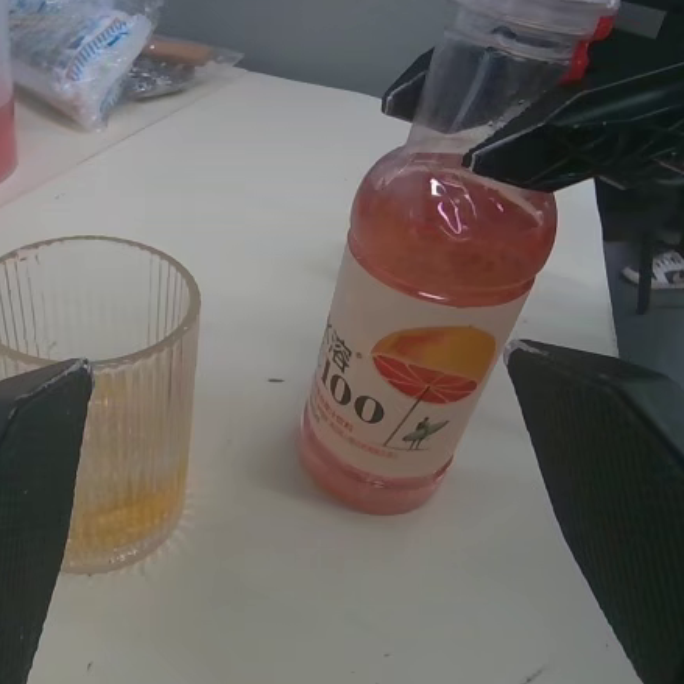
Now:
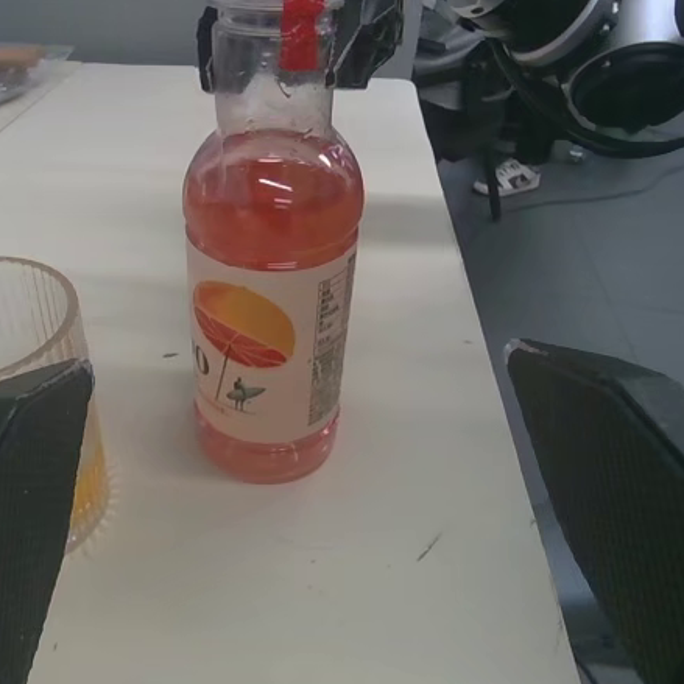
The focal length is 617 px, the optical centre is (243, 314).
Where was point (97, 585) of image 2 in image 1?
[148, 613]
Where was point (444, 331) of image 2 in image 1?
hidden
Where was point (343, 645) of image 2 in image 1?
out of view
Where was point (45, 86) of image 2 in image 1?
[209, 87]
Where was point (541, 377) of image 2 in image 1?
on the gripper
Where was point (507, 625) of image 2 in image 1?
out of view
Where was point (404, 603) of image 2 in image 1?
out of view
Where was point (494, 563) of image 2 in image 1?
out of view
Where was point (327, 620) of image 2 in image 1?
out of view
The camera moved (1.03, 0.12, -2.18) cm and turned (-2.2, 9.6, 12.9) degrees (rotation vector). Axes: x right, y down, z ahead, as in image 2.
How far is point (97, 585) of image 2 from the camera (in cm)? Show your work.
In image 1: (148, 613)
Lens distortion: small
Without the rotation = (148, 613) rotated by (2.2, -9.6, -12.9) degrees = (111, 619)
Disparity in y = 619 - 585 = 34 px
Pixels from centre = 619 - 314 = 305 px
Depth = (focal length * move down - pixels from centre * move ahead) / disparity = (617 * 0.12 - 305 * (-2.18)) / 34 = (74.04 - (-664.9)) / 34 = 738.94 / 34 = 21.7 cm
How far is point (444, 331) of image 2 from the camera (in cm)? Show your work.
In image 1: hidden, so can't triangulate
Depth ~ 32.5 cm
